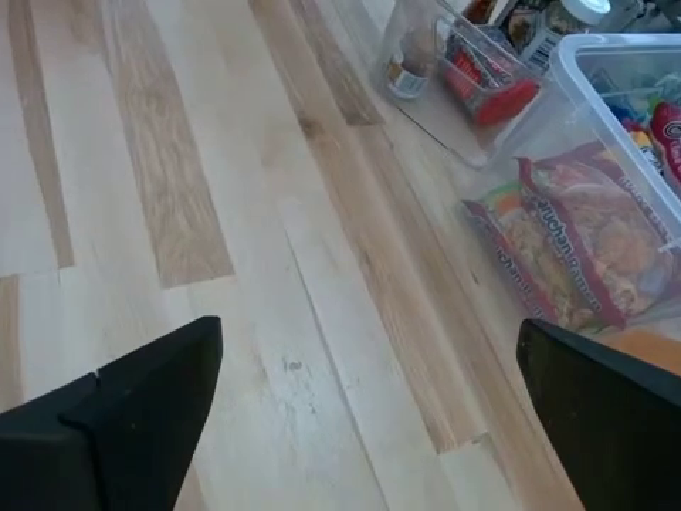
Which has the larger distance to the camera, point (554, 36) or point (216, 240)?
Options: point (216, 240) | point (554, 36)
point (554, 36)

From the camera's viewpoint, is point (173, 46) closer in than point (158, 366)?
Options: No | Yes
No

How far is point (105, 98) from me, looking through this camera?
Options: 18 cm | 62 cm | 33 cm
33 cm

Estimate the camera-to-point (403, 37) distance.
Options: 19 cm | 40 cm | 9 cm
40 cm

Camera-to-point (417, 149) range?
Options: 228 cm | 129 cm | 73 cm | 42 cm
42 cm

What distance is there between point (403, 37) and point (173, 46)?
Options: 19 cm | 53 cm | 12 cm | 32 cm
19 cm

